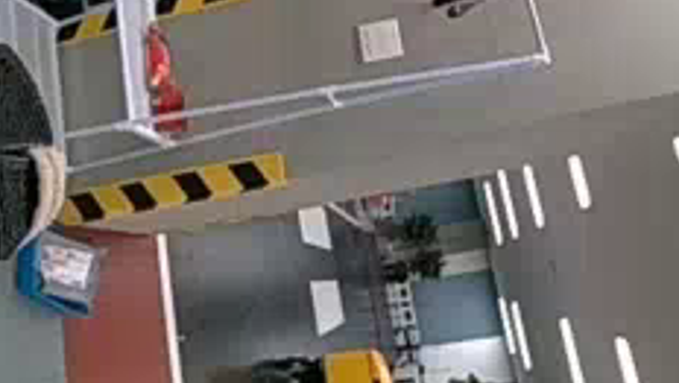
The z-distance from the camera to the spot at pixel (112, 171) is 200 centimetres.
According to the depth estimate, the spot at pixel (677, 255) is 426 centimetres from the camera.
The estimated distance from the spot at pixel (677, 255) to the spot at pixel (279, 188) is 316 centimetres.
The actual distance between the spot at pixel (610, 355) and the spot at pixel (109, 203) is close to 564 centimetres.
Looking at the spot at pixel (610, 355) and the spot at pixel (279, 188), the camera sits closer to the spot at pixel (279, 188).
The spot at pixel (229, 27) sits 203 centimetres from the camera.
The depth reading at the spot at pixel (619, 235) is 532 centimetres.
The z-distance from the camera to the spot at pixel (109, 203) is 203 centimetres.
